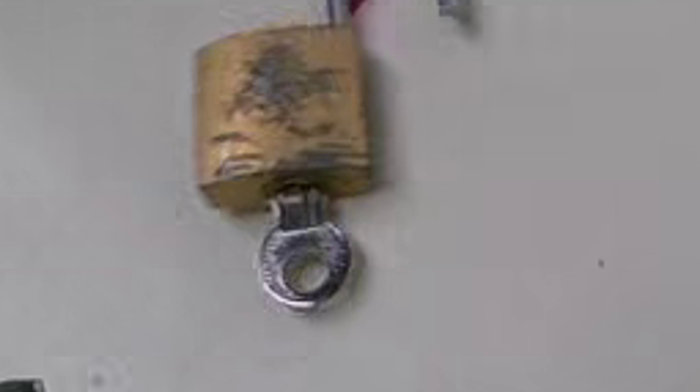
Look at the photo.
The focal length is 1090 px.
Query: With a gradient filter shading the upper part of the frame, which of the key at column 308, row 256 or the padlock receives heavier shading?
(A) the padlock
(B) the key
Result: A
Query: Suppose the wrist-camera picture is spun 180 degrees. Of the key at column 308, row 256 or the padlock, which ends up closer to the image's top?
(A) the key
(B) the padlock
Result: A
